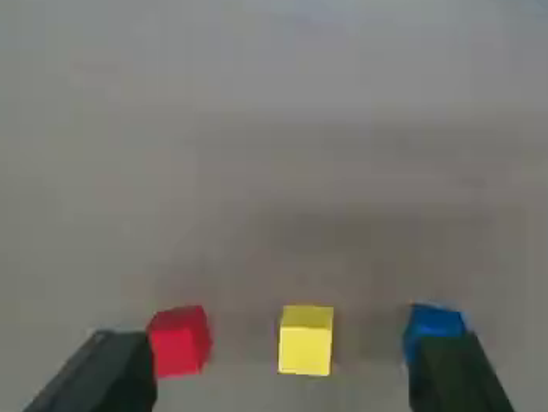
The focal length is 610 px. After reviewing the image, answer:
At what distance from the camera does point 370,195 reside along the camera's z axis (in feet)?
1.908

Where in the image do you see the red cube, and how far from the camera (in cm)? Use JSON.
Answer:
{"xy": [177, 339], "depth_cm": 59.5}

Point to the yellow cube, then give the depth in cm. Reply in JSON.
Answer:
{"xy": [306, 339], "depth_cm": 58.0}

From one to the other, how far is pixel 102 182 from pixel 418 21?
1.119ft

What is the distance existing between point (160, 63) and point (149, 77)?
0.68 inches

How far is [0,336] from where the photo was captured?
0.679 meters

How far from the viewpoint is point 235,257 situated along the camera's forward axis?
0.619 meters

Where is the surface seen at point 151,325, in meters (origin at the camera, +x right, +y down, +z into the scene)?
(-0.119, 0.115, 0.616)

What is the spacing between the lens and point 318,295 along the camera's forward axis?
2.033ft

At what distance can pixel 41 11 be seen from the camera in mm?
569

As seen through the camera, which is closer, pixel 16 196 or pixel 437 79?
pixel 437 79

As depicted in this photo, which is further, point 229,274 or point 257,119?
point 229,274

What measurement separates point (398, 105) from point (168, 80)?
21.7 cm

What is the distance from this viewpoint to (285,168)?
23.00 inches

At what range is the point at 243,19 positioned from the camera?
1.795 feet

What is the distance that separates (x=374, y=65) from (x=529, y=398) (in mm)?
382

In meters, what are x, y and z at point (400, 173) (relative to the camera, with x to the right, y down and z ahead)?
(0.121, -0.032, 0.571)

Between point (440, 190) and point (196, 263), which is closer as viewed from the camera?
point (440, 190)

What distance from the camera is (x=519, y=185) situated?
1.839 feet
